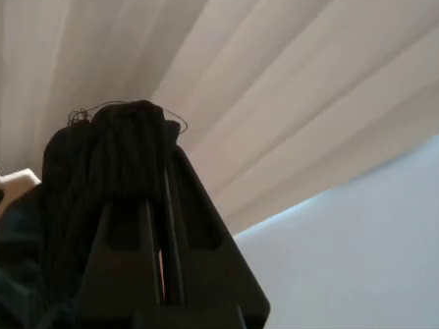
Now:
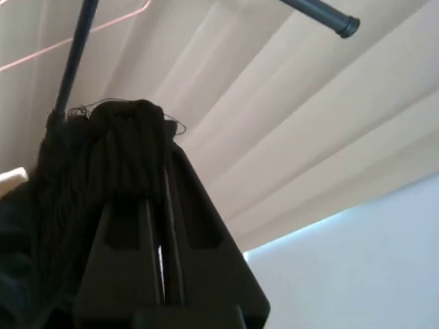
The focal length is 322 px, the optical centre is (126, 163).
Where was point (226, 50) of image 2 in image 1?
[163, 18]
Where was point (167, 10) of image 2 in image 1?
out of view
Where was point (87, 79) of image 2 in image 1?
[31, 55]
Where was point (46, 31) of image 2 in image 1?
out of view
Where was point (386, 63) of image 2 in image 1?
[332, 30]
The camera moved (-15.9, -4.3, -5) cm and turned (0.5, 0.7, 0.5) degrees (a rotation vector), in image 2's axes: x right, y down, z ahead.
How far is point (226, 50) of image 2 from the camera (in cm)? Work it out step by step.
In image 1: (163, 18)
Lens distortion: small
Corrected for the turn = (163, 18) rotated by (-0.5, -0.7, -0.5) degrees = (158, 21)
Parallax in x = 158 - 226 = -68 px
Pixels from centre = 158 - 126 = 32 px
Depth = (focal length · move right - pixels from centre · move ahead) / parallax = (322 · (-15.9) - 32 · (-5)) / (-68) = (-5119.8 - (-160)) / (-68) = -4959.8 / (-68) = 72.9 cm
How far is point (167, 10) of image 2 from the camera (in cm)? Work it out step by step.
In image 1: out of view, so can't triangulate
Depth ≈ 68.4 cm
